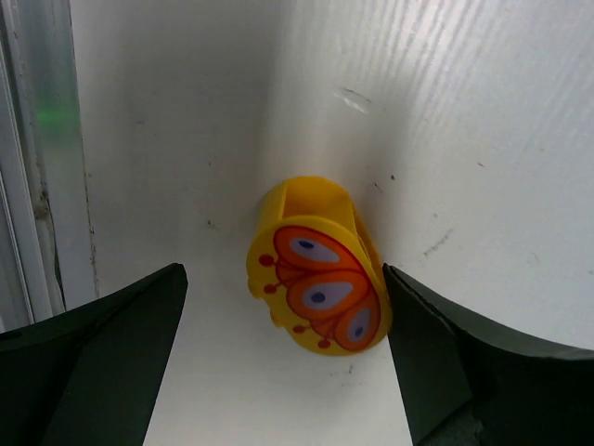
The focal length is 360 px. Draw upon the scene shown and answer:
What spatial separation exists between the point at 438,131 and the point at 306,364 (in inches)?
5.06

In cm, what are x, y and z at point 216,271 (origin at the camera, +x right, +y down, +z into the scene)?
(-3.5, 1.9, 15.8)

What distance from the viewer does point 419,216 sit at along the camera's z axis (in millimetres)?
138

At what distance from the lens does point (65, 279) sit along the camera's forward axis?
6.52 inches

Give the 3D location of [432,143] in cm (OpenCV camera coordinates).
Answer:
(4.6, -2.9, 12.3)

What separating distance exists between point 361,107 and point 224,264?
0.276 feet

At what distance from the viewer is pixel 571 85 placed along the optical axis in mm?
111

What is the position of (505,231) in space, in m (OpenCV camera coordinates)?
(0.080, 0.001, 0.139)

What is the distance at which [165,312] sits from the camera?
0.408 feet

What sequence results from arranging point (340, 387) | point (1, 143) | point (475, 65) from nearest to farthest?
point (475, 65) < point (1, 143) < point (340, 387)

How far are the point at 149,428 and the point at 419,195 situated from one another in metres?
0.22

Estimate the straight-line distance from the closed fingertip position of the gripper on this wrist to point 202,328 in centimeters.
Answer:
5.8

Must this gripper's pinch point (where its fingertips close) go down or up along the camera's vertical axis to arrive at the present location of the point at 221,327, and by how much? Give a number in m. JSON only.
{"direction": "down", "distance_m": 0.031}

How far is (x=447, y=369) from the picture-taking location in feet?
0.27

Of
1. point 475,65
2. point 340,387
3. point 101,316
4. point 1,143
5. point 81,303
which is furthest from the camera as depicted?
point 340,387

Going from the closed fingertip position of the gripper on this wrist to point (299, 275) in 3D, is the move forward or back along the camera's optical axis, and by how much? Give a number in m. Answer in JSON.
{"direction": "back", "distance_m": 0.034}

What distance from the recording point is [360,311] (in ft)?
0.40

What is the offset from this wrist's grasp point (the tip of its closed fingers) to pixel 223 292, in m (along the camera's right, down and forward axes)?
(-0.027, 0.012, 0.014)

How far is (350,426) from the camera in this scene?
8.41 inches

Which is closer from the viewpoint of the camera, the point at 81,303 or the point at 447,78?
the point at 447,78

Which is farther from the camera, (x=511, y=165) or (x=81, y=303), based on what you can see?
(x=81, y=303)

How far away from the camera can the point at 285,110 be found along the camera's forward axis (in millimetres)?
120

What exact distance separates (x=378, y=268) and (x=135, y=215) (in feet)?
0.32

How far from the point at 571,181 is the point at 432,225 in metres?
0.05

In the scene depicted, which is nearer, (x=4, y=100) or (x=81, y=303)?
(x=4, y=100)

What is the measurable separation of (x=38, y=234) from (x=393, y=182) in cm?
14.8

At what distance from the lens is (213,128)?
0.12 m
